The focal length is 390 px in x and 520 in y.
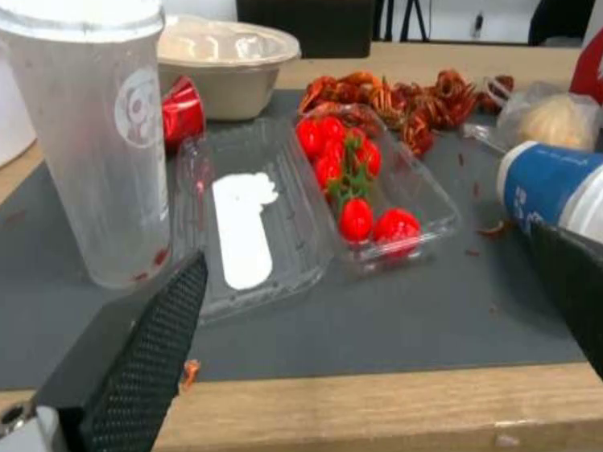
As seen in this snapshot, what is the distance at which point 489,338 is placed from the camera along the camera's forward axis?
0.241 m

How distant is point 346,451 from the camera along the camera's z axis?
0.202 m

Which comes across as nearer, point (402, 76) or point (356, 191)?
point (356, 191)

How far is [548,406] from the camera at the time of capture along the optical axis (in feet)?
0.685

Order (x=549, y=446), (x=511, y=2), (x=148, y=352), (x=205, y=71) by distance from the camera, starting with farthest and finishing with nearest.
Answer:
(x=511, y=2), (x=205, y=71), (x=549, y=446), (x=148, y=352)

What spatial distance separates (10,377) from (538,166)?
0.355 metres

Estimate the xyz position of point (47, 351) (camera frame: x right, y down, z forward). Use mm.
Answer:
(-149, 56, 243)

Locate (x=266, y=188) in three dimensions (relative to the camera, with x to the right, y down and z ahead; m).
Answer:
(-0.030, -0.025, 0.355)

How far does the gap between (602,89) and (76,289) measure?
58.4cm

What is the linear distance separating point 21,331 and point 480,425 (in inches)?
10.70

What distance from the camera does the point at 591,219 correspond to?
0.213 meters

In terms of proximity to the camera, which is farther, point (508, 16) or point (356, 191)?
point (508, 16)

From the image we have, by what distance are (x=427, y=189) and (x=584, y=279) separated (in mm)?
229

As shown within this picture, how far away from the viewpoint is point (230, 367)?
9.12 inches

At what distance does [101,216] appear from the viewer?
0.837 feet

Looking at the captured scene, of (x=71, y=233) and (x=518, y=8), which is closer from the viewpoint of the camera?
(x=71, y=233)

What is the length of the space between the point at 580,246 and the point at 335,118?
342 millimetres

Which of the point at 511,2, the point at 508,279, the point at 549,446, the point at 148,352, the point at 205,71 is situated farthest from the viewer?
the point at 511,2

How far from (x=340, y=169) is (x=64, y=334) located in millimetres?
222

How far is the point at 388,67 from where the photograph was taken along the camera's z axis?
65.6 cm

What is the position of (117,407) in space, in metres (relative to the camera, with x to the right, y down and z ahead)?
(-0.035, 0.026, 0.079)

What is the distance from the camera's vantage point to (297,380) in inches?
8.84

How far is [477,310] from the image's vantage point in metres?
0.258
